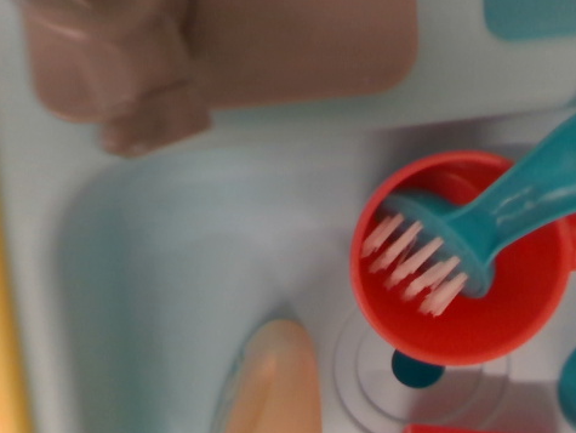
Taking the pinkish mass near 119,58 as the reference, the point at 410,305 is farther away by 4 inches.
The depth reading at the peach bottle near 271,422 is 7 inches.
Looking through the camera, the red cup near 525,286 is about 8 inches away.
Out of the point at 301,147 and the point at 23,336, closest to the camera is the point at 23,336.
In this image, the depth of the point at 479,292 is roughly 8 inches.
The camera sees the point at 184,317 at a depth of 9 inches.
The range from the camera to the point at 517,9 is 8 inches.
